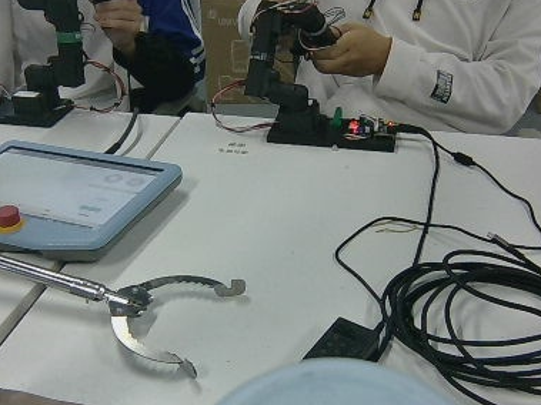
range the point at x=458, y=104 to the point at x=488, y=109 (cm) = 5.8
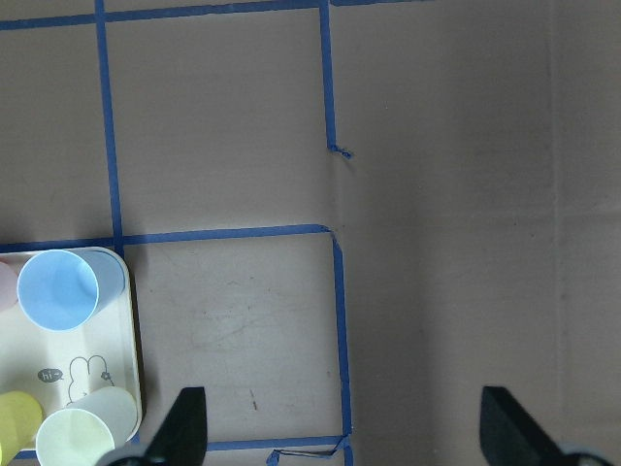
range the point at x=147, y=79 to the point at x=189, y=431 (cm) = 44.7
